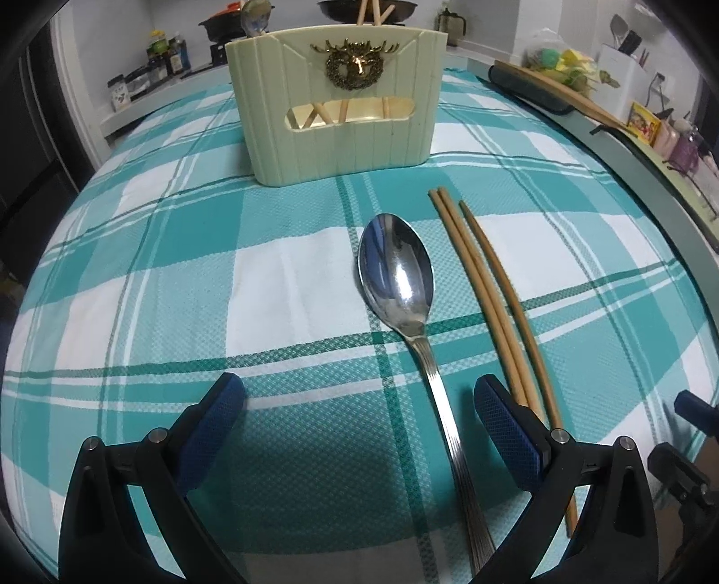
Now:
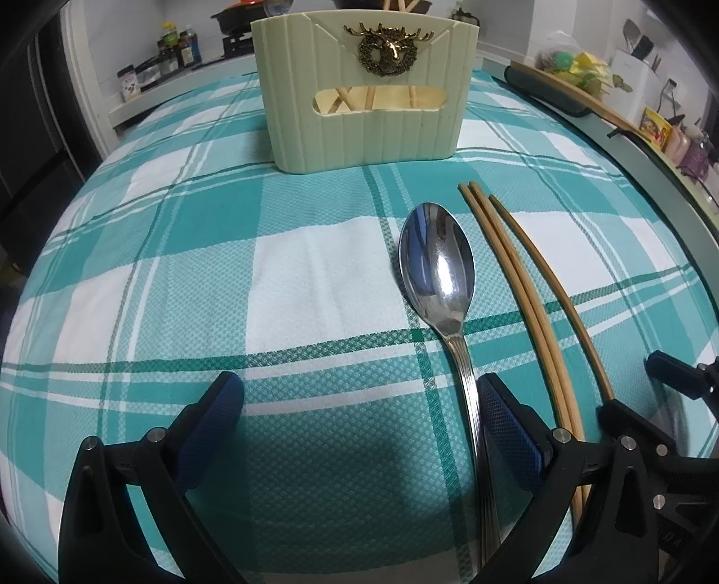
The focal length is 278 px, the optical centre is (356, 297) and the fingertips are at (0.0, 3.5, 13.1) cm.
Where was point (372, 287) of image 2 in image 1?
[338, 293]
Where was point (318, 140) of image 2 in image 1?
[292, 154]
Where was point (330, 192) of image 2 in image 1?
[304, 204]
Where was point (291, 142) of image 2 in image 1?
[267, 157]
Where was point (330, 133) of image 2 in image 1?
[303, 147]
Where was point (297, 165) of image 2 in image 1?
[274, 179]
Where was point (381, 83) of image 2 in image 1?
[349, 97]
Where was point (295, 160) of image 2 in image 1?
[271, 174]
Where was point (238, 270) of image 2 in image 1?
[219, 280]
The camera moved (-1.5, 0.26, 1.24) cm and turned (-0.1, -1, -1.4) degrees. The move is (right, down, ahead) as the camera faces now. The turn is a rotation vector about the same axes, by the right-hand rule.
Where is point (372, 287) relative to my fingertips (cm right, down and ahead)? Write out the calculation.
Same point in image 1: (338, 293)
Lens distortion: small
Without the rotation = (338, 293) rotated by (0.1, 1, 1.4) degrees = (343, 292)
Shift in x = 343 − 372 = -29 px
Pixels from centre = 343 − 356 = -13 px
Depth = (focal length × move right − pixels from centre × move ahead) ÷ shift = (278 × (-1.5) − (-13) × 1.24) ÷ (-29) = (-417 − (-16.12)) ÷ (-29) = -400.88 ÷ (-29) = 13.8 cm
Right of the camera = (x − centre x) × depth ÷ focal length = (372 − 356) × 13.8 ÷ 278 = 0.8 cm
Down from the camera = (y − centre y) × depth ÷ focal length = (287 − 297) × 13.8 ÷ 278 = -0.5 cm
From the fingertips = (right, down, depth) − fingertips = (0.8, -0.5, 13.8) − (0.0, 3.5, 13.1) = (0.8, -4.0, 0.7) cm
Would closing now pinch that exact spot? no
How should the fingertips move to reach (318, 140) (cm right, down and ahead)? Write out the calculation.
Same point in image 1: (292, 154)
Lens distortion: too large to triangulate
Estimated depth ≈ 17.2 cm
Right of the camera ≈ -2.7 cm
Down from the camera ≈ -11.1 cm
From the fingertips = (right, down, depth) − fingertips = (-2.7, -11.1, 17.2) − (0.0, 3.5, 13.1) = (-2.7, -14.6, 4.1) cm
Would closing now pinch that exact spot? no
